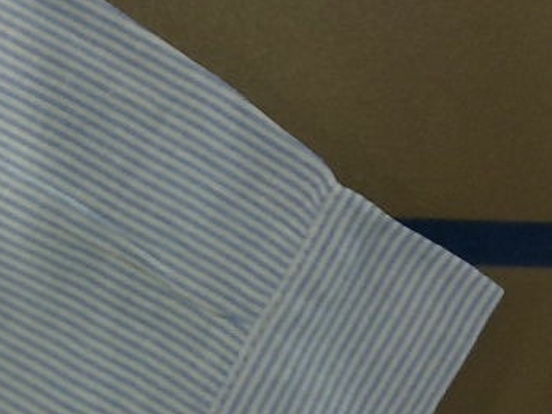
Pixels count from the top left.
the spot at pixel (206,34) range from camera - 6.3in
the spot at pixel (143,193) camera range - 6.2in
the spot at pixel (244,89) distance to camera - 6.3in
